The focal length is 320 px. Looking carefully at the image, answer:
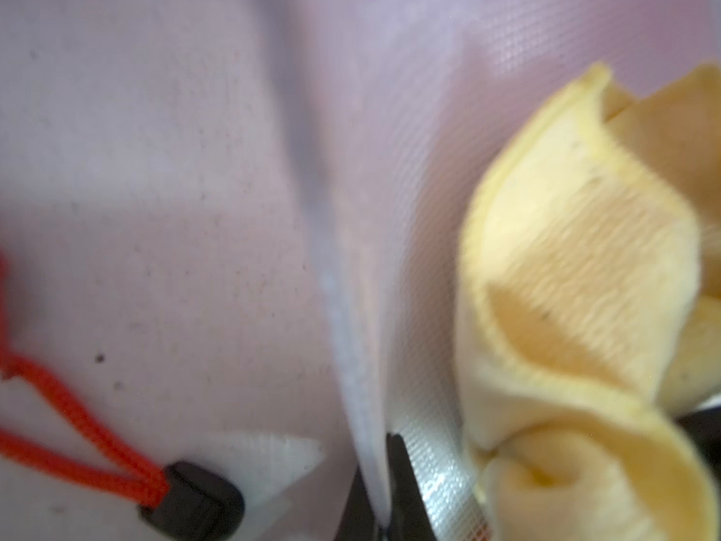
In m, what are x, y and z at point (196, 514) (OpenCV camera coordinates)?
(-0.036, 0.051, 0.074)

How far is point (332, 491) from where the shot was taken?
93 millimetres

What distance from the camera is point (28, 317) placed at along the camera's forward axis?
6.4cm

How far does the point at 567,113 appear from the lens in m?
0.062

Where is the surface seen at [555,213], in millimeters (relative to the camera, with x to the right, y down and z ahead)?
(38, -11, 61)

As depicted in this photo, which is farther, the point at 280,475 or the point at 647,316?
the point at 280,475

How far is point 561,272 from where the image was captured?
60 millimetres

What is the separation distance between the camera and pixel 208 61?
71 mm

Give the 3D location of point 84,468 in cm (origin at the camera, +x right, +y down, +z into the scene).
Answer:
(-5.7, 3.8, 7.0)

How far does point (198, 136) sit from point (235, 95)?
12 mm

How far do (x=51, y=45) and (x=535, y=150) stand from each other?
9.2 cm

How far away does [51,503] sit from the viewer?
69 millimetres

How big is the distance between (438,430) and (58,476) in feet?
0.298

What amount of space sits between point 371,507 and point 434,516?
4.7cm

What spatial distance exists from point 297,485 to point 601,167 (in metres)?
0.102

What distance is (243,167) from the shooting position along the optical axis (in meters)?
0.076

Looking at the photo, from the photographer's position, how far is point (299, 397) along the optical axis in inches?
3.43

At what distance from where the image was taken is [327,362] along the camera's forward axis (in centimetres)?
8.9

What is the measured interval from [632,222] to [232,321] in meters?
0.086

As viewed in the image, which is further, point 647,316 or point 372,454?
point 372,454
